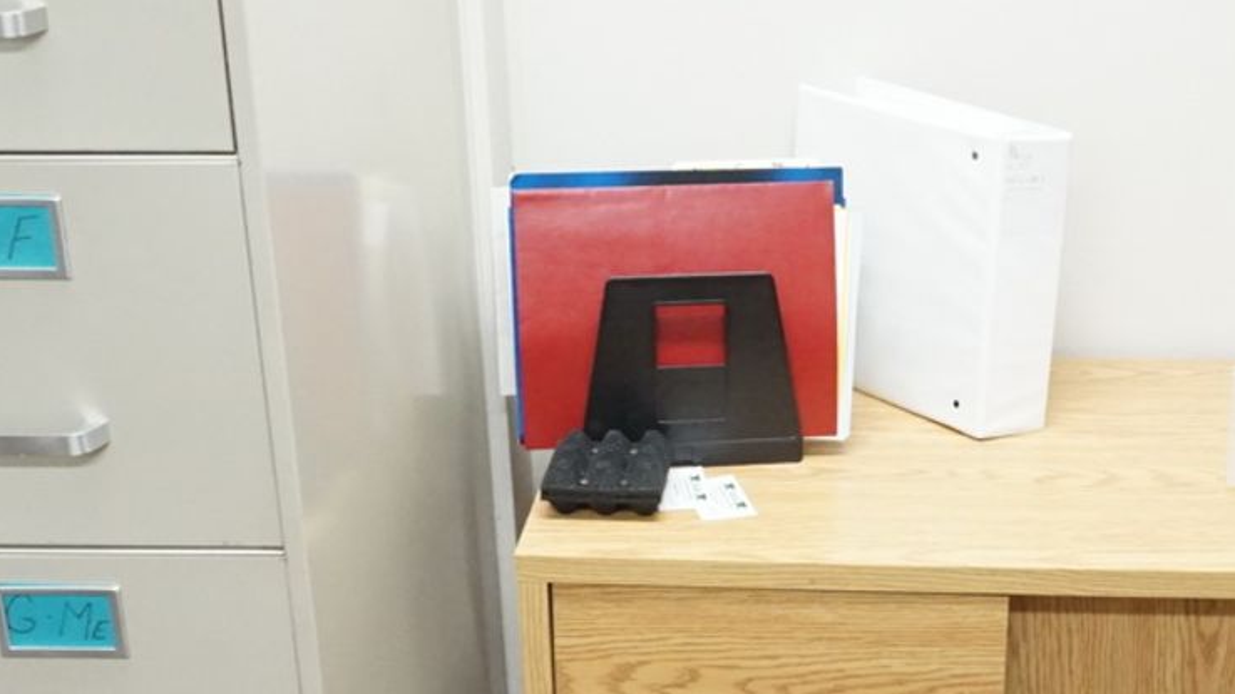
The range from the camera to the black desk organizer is 2.14 m.
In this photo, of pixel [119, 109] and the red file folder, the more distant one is the red file folder.
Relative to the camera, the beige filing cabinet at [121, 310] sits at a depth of 1.75 m.
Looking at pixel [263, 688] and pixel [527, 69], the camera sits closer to pixel [263, 688].
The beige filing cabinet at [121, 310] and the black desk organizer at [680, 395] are 0.54 m apart.
